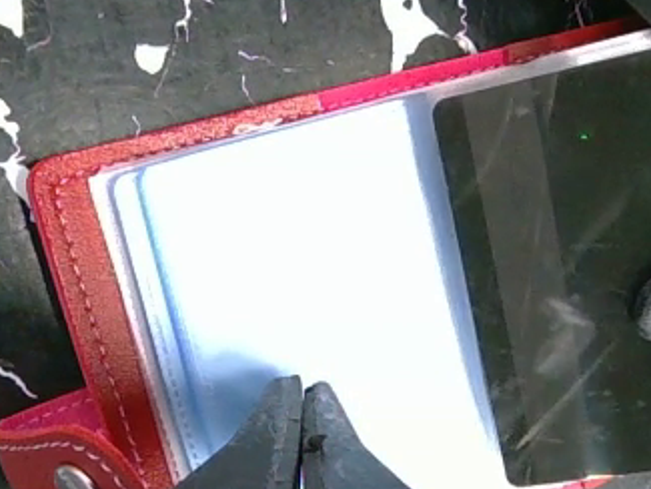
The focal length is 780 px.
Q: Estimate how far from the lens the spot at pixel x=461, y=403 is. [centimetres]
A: Its depth is about 17 centimetres.
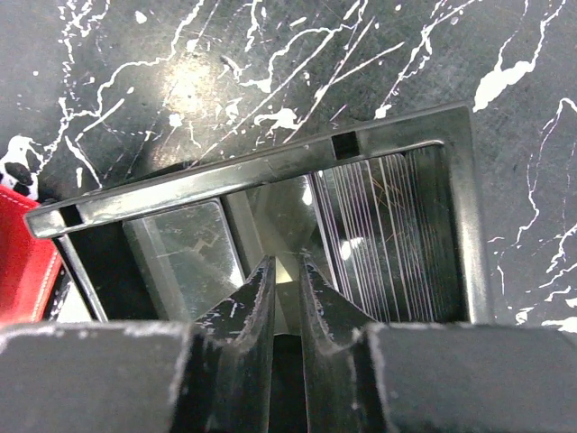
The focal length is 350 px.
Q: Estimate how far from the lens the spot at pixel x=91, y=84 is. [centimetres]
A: Its depth is about 18 centimetres.
